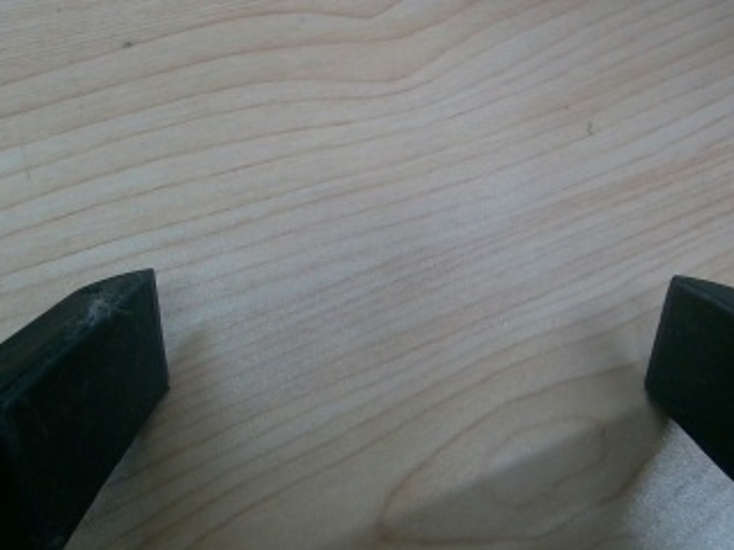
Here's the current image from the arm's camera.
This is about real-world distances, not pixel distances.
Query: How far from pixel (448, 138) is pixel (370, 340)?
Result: 55 mm
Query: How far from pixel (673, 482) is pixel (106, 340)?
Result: 100 mm
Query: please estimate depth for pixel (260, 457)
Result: 92 mm
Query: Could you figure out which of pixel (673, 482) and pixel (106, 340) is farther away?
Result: pixel (673, 482)
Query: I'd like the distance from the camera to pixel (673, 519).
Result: 89 mm
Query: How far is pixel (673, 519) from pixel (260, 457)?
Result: 75 mm
